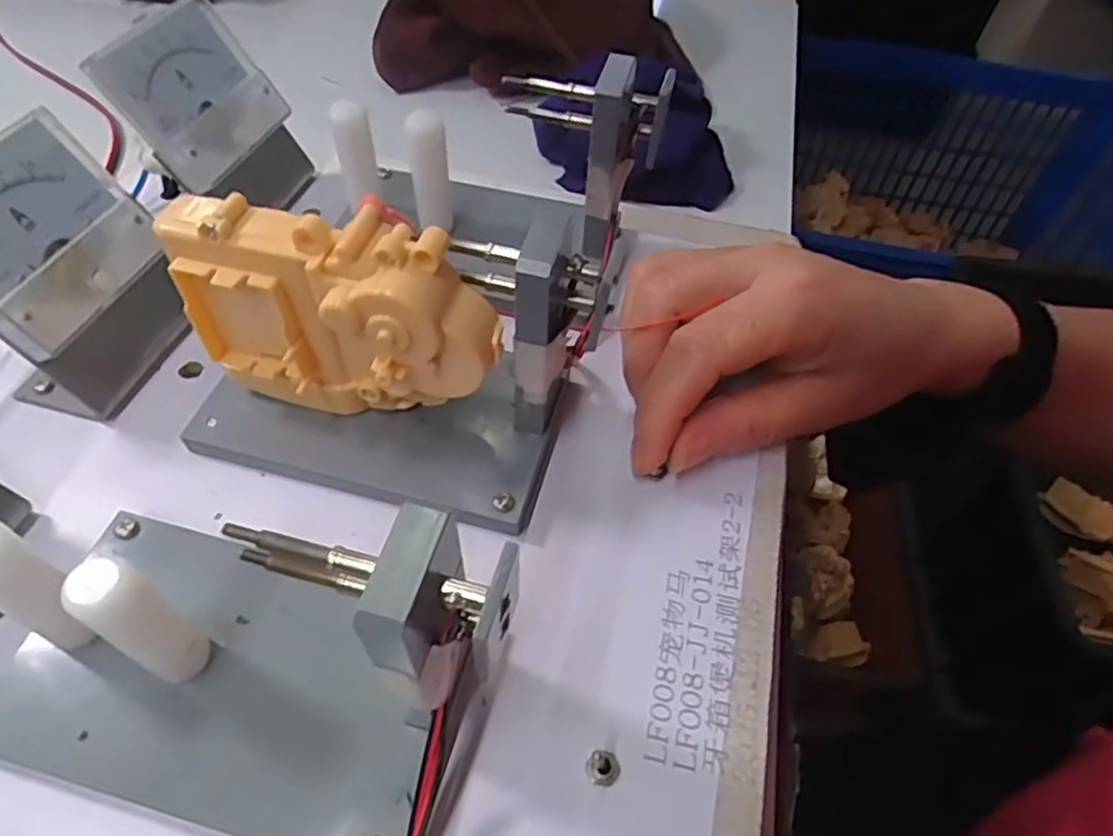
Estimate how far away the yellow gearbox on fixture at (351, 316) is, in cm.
21.6
